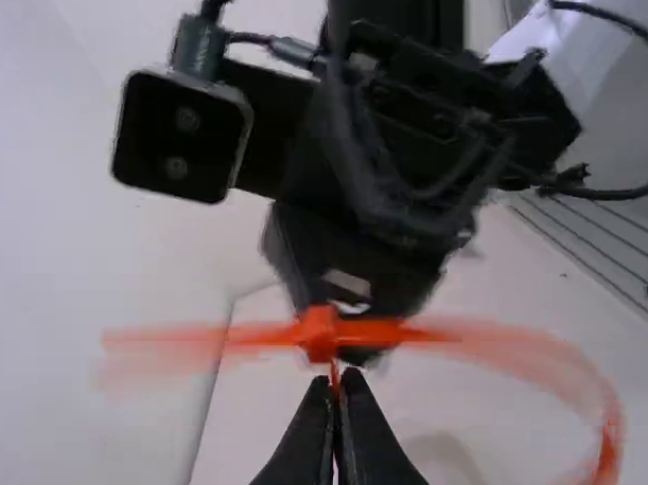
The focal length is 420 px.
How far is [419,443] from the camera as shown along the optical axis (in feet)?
1.654

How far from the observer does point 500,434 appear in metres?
0.475

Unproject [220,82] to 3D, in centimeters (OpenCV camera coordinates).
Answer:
(-3.6, -5.6, 14.4)

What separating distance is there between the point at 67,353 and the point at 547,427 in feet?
1.897

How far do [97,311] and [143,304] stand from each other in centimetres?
11.1

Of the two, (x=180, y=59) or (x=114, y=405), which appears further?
(x=114, y=405)

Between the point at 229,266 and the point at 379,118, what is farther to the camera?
the point at 229,266

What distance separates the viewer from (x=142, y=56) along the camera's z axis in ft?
2.637

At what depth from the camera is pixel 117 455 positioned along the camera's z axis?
0.520 m

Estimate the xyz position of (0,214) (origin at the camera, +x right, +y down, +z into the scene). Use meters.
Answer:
(-0.392, -0.034, 0.509)

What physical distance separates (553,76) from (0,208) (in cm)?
59.9

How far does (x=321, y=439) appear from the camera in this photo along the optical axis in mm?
64

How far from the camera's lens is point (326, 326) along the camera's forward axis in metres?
0.088

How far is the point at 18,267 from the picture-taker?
501 mm

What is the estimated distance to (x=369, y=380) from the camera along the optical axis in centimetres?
63.0

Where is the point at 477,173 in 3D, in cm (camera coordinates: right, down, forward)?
(4.0, -1.8, 10.5)

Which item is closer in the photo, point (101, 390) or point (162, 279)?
point (101, 390)

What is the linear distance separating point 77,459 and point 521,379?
0.539 meters

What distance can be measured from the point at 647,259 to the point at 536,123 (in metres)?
0.513

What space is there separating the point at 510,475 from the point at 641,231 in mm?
439

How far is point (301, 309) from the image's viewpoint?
0.108 meters

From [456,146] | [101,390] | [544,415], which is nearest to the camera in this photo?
[456,146]

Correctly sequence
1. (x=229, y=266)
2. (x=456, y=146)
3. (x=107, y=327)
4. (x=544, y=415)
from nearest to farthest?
(x=456, y=146) → (x=544, y=415) → (x=107, y=327) → (x=229, y=266)
